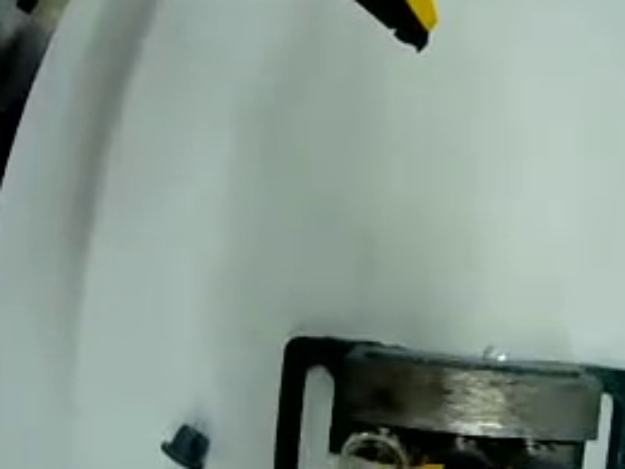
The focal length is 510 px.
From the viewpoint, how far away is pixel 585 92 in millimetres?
196

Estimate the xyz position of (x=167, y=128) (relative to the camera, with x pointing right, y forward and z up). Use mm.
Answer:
(-71, 233, 49)

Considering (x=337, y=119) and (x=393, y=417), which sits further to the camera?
(x=337, y=119)

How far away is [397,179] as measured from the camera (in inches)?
8.07

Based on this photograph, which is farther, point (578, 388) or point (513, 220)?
point (513, 220)

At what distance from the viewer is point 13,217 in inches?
9.62

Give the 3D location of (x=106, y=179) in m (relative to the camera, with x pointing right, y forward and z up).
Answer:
(-0.102, 0.235, 0.026)

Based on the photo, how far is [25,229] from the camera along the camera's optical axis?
0.241 m

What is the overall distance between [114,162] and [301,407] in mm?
144

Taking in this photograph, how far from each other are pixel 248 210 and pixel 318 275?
0.041 metres

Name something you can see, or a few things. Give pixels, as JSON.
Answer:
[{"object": "glass vial", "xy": [364, 455]}]

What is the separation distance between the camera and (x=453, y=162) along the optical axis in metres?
0.202

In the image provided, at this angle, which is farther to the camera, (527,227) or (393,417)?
(527,227)

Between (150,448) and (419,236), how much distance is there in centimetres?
14.9

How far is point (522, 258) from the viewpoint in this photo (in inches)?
7.41

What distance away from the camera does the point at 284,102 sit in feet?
0.731

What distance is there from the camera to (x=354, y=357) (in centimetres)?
15.1

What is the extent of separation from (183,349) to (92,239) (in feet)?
0.233
